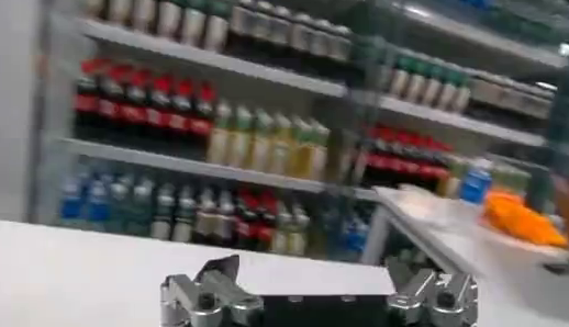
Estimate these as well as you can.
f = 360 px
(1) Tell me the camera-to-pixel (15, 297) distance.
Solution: It's 371 mm away.
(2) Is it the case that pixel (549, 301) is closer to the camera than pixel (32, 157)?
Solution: yes
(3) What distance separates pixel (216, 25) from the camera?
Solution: 1178 mm from the camera.
